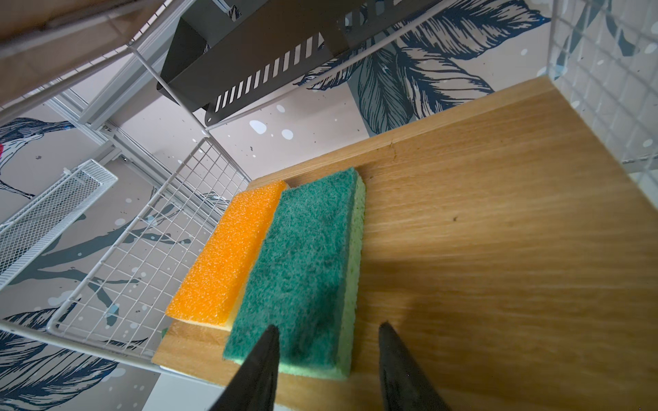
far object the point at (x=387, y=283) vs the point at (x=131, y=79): The point at (x=131, y=79).
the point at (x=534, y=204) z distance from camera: 0.107 m.
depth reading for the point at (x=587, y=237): 0.090 m.
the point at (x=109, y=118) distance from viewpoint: 0.522 m.
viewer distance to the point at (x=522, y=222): 0.105 m.
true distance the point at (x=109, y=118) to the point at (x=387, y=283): 0.697 m.
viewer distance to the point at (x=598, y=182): 0.099 m.
